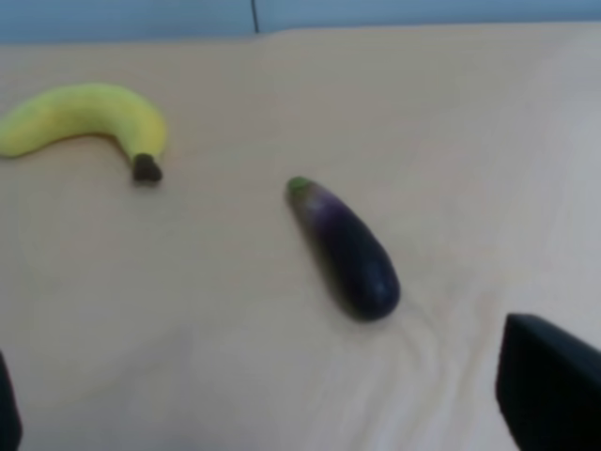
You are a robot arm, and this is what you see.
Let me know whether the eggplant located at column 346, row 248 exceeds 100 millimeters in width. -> No.
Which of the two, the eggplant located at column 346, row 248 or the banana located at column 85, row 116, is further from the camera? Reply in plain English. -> Looks like the banana.
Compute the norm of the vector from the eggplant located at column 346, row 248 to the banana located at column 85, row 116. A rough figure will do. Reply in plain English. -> roughly 313 millimeters
